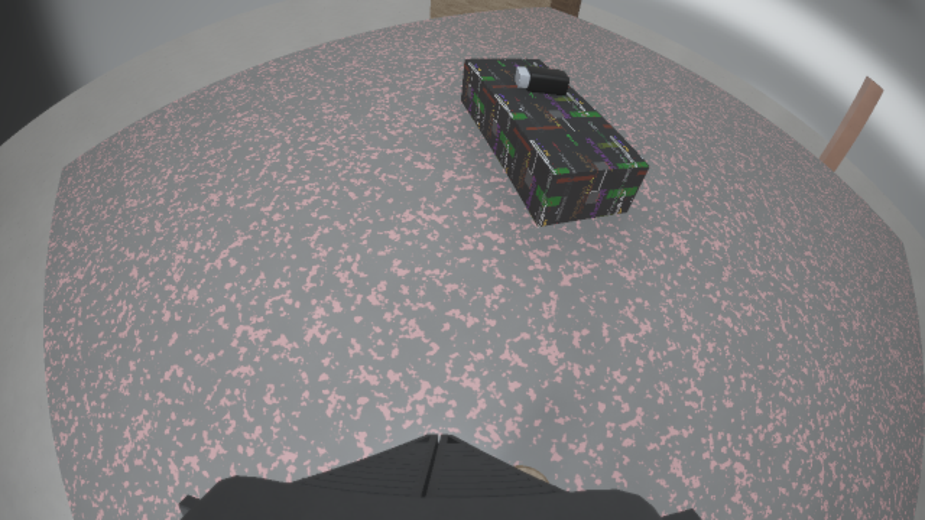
how much the gripper must go left-right, up-down and front-back for touching the box @ (551, 145)? Give it in meters. right 0.072 m / up 0.143 m / forward 0.150 m
To get the tool pointing straight at pixel (752, 311), which way do I go and by how much? Give it in meters. right 0.251 m / up 0.016 m
how far sideways is the plug @ (542, 80) from the tool tip
Give it in meters. right 0.078 m
Required end-effector translation to pixel (667, 451)? Give it in meters. right 0.129 m / down 0.051 m / forward 0.057 m
Tell me which way, left or right, the TCP should go for pixel (148, 409). left
Measured only along the gripper's pointing direction, how far away from the fingertips is the plug @ (542, 80)? Give it in meters. approximately 0.197 m
Would the hand remain short of pixel (148, 409) following a 0.06 m forward move along its axis? (Y/N) N
Looking through the gripper camera, what's the vertical distance between the gripper's aim line and the plug @ (542, 80)? Give it in meters. up 0.218 m
